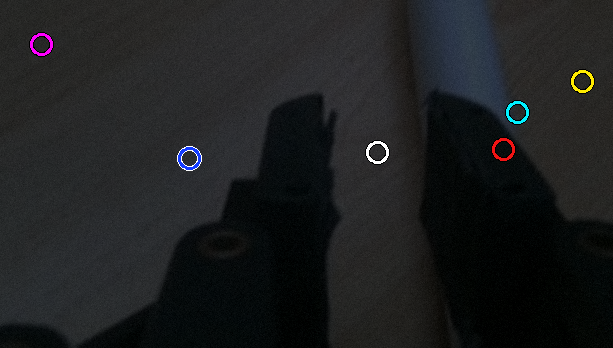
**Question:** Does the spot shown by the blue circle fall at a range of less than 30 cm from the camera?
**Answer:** yes

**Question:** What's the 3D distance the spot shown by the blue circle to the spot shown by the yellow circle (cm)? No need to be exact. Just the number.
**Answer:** 13

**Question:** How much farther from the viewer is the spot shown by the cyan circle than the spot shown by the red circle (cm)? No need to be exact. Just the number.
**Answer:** 11

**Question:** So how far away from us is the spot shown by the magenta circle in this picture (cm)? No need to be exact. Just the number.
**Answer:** 17

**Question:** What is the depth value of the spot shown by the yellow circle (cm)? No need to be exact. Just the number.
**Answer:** 20

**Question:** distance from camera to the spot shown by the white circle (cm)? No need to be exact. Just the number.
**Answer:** 18

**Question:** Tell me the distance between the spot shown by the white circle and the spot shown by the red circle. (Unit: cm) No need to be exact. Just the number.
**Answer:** 9

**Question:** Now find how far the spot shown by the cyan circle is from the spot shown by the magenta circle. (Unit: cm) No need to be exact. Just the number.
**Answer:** 14

